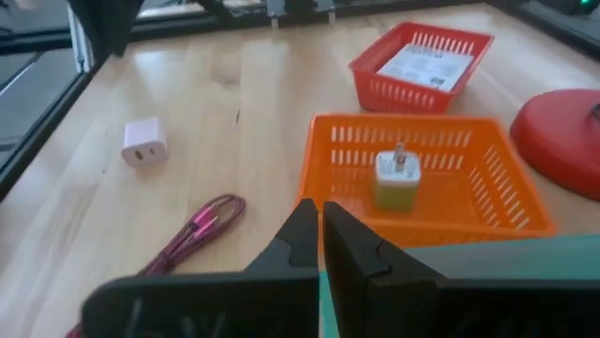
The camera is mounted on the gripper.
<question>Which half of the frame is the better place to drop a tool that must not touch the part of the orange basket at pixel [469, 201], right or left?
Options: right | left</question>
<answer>left</answer>
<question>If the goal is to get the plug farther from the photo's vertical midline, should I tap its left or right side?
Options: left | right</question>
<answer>left</answer>
